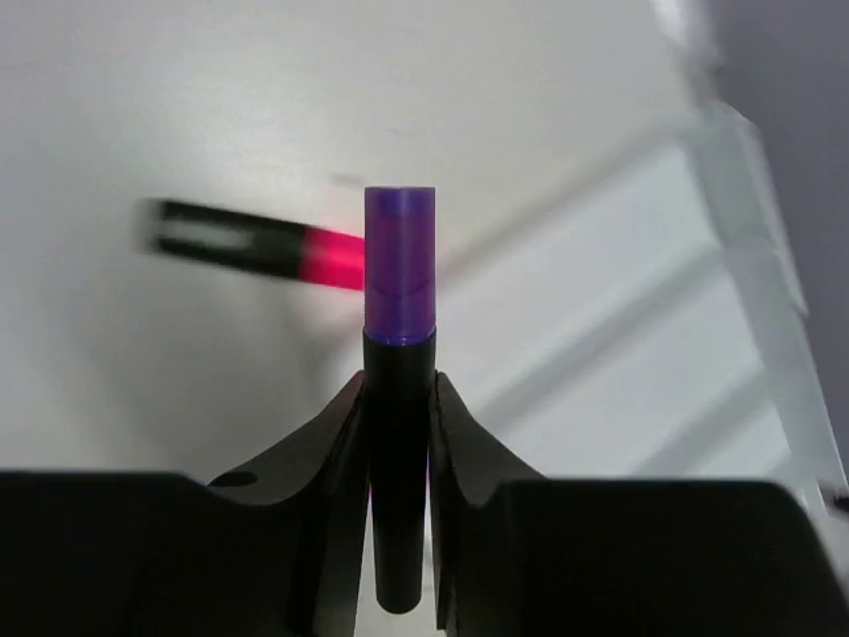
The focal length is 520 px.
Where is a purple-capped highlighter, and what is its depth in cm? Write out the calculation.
Position in the image: (399, 335)
Edge pixels: (363, 399), (428, 400)
Apparent size = √((428 − 363)² + (400 − 399)²) = 65 px
Physical size ≈ 1.5 cm
Depth = focal length × physical size ÷ apparent size = 520 × 1.5 ÷ 65 = 12.0 cm
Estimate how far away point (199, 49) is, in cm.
23.1
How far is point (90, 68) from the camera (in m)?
0.219
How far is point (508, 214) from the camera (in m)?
0.289
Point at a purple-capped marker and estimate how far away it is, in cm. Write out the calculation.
Position in the image: (399, 212)
Edge pixels: (399, 187), (399, 344)
Apparent size = 344 − 187 = 157 px
Physical size ≈ 3.3 cm
Depth = focal length × physical size ÷ apparent size = 520 × 3.3 ÷ 157 = 10.9 cm
